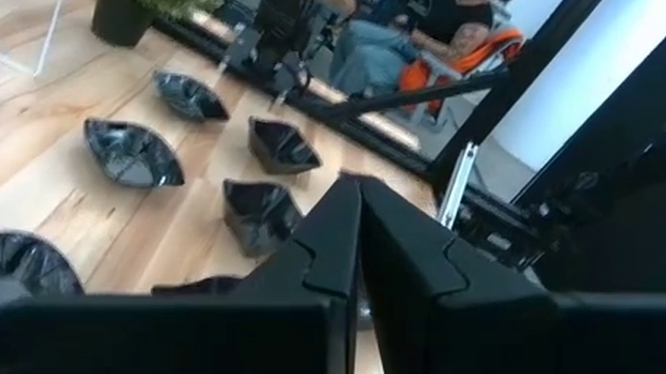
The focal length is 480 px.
<question>Given the rounded leaf-shaped plate at (136, 159), is the thin glossy black plate at (279, 146) left or right of it in the image?</question>
<answer>Right</answer>
<question>Is the rounded leaf-shaped plate at (136, 159) wider than a width of 5 inches? (Y/N)</question>
<answer>N</answer>
<question>Can you confirm whether the thin glossy black plate at (279, 146) is wider than 6.8 inches? (Y/N)</question>
<answer>N</answer>
<question>Determine whether the small black plate at (189, 95) must move left or right to become horizontally centred in the image.</question>
<answer>Right</answer>
<question>To reach the rounded leaf-shaped plate at (136, 159), which vertical direction in the picture must the small black plate at (189, 95) travel?</question>
<answer>Down</answer>
